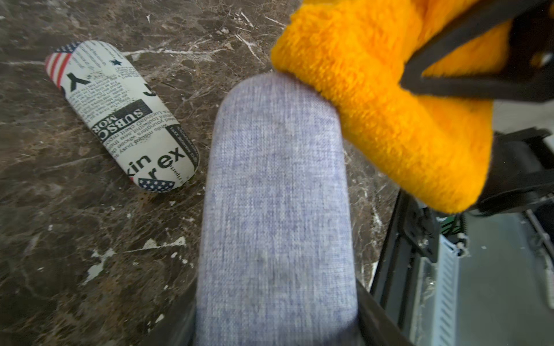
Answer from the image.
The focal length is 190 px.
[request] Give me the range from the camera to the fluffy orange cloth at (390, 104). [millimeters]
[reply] 85mm
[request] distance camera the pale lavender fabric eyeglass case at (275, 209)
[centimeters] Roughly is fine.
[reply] 7cm
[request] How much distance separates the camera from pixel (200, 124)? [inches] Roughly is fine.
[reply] 9in
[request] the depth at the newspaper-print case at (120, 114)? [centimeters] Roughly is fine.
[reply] 16cm
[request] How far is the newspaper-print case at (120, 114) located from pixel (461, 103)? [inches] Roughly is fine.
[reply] 10in
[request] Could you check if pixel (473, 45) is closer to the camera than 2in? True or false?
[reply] false
